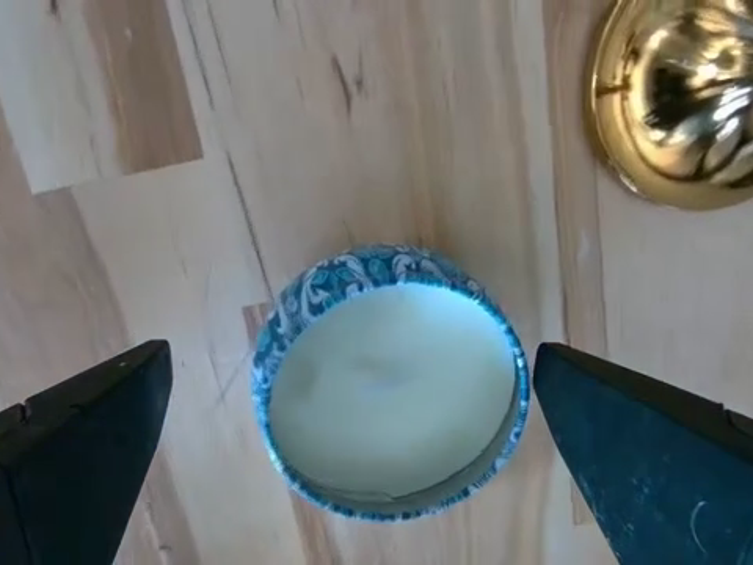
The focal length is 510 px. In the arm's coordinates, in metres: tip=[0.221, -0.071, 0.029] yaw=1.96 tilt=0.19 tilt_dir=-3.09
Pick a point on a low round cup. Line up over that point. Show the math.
Low round cup: pixel (372, 267)
Where the gripper would land: (357, 375)
Error right in the image ≈ 0.002 m
Error up in the image ≈ 0.024 m
Image right, in the arm's axes = (cos(yaw), sin(yaw)) = (cos(1.96), sin(1.96)) = (-0.379, 0.925)
Image up, in the arm's axes = (-sin(yaw), cos(yaw)) = (-0.925, -0.379)
Move = error right × image right + error up × image up = 0.002 × (-0.379, 0.925) + 0.024 × (-0.925, -0.379) = (-0.023, -0.007) m
New position = tip + move = (0.221, -0.071) + (-0.023, -0.007) = (0.198, -0.078) m
Distance to move = √((-0.023)² + (-0.007)²) = 0.024 m
Lined up to begin with (within 0.02 m)? 0.024 ≥ 0.02, so no
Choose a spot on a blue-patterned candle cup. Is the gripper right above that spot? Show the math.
Blue-patterned candle cup: pixel (392, 383)
Where the gripper would land: (357, 375)
Error right in the image ≈ 0.009 m
Error up in the image ≈ -0.002 m
Image right, in the arm's axes = (cos(yaw), sin(yaw)) = (cos(1.96), sin(1.96)) = (-0.379, 0.925)
Image up, in the arm's axes = (-sin(yaw), cos(yaw)) = (-0.925, -0.379)
Move = error right × image right + error up × image up = 0.009 × (-0.379, 0.925) + (-0.002) × (-0.925, -0.379) = (-0.002, 0.009) m
New position = tip + move = (0.221, -0.071) + (-0.002, 0.009) = (0.219, -0.062) m
Distance to move = √((-0.002)² + 0.009²) = 0.009 m
Lined up (within 0.02 m)? 0.009 < 0.02, so yes
